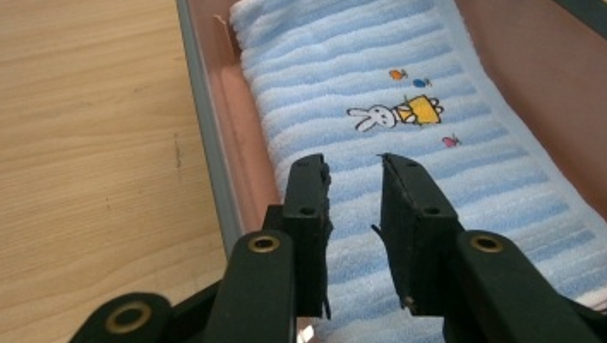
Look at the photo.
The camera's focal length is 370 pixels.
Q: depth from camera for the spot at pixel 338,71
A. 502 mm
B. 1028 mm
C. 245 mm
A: C
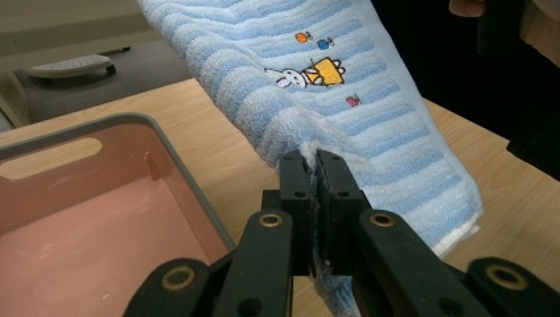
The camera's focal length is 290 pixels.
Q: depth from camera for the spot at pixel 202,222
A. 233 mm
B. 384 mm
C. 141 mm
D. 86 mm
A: A
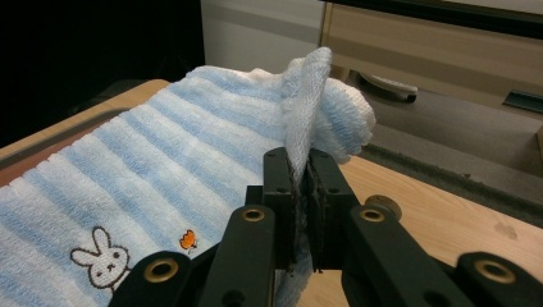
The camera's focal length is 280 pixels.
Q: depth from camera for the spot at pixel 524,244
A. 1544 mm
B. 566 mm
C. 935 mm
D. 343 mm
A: D
